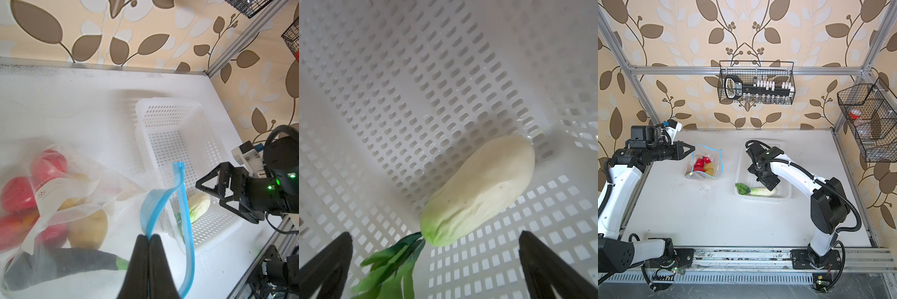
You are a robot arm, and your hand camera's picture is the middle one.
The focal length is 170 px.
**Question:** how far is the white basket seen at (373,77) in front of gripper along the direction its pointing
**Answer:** 131 mm

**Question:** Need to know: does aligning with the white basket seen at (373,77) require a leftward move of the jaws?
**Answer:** Yes

